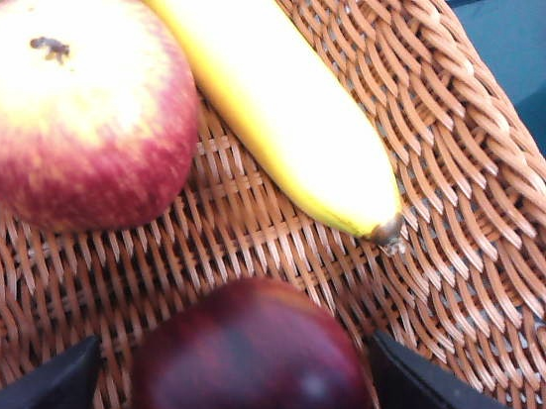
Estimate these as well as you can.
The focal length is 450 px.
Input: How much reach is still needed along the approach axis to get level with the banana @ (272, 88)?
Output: roughly 4.9 centimeters
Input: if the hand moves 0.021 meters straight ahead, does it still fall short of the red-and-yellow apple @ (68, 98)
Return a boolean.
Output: false
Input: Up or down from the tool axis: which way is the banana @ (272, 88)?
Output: up
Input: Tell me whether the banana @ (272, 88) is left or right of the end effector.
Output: right
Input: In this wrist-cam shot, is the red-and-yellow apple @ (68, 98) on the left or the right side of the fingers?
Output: left
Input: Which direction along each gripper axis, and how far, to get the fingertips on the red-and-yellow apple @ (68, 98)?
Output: left: 4.1 centimeters, up: 6.4 centimeters, forward: 0.9 centimeters
